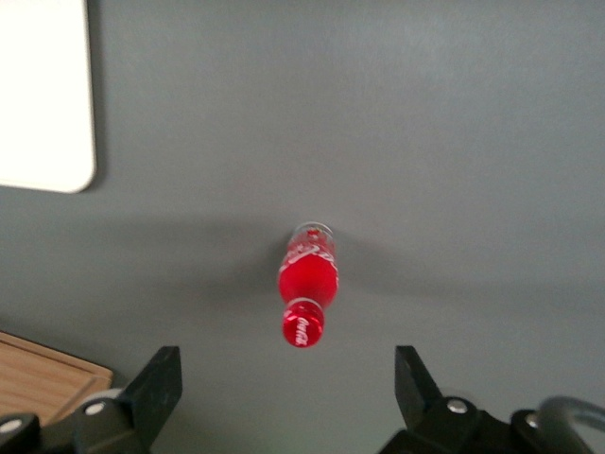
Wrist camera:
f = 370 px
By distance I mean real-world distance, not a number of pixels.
how far is it the spot at pixel (90, 347) to the spot at pixel (330, 91)
Answer: 16.9 in
Please tell me the depth of the spot at pixel (244, 86) as seen from the camera.
Answer: 14.6 in
Taking the spot at pixel (477, 176) as the closer one, how much farther is the spot at pixel (90, 347)?
Answer: 3.1 in
Hey, which is nearer the camera, the spot at pixel (515, 423) or the spot at pixel (564, 319)?
Answer: the spot at pixel (515, 423)
At what distance from the camera does the spot at pixel (292, 242) appear?
Answer: 14.1 in
Give me the range from the camera to the spot at pixel (330, 91).
Answer: 14.5 in
